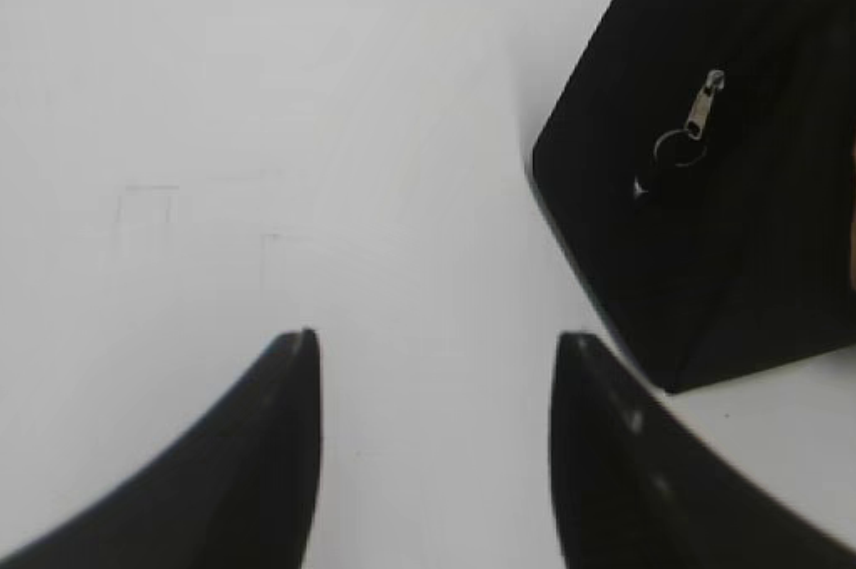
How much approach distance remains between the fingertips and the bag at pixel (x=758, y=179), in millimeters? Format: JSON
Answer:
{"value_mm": 197}
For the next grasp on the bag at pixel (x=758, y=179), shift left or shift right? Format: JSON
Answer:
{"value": "right"}
